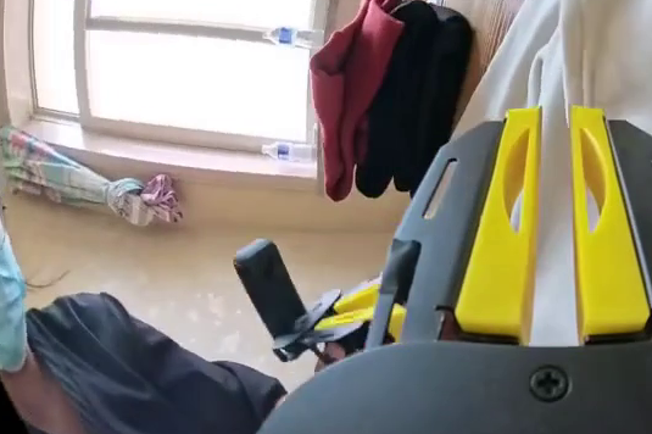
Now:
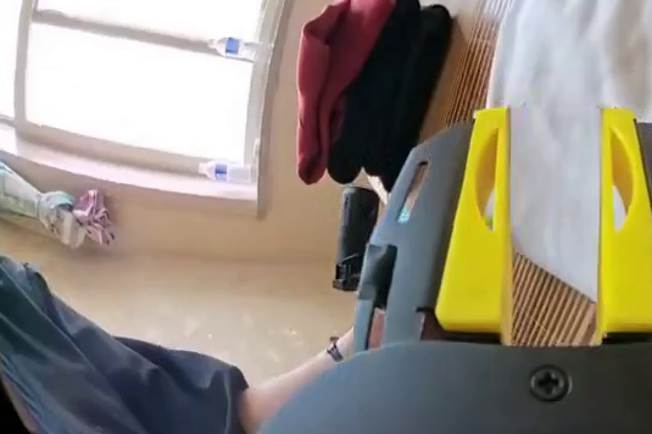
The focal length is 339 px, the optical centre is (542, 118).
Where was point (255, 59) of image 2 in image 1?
[309, 46]
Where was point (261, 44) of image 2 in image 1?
[314, 32]
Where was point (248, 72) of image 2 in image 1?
[306, 52]
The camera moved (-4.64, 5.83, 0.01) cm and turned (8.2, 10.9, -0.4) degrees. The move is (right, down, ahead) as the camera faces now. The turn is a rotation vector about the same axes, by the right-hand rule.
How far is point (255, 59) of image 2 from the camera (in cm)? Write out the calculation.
Same point in image 1: (309, 46)
Lens distortion: too large to triangulate
Estimated depth ~ 102.5 cm
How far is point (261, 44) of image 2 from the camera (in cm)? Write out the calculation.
Same point in image 1: (314, 32)
Lens distortion: too large to triangulate
Estimated depth ~ 103.3 cm
